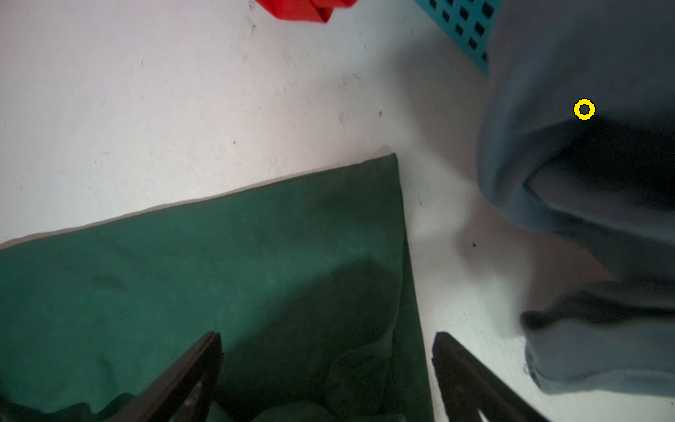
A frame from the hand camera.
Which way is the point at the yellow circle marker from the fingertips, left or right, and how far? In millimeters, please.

Right: 62 millimetres.

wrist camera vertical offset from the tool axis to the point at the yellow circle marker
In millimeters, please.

Up: 82 millimetres.

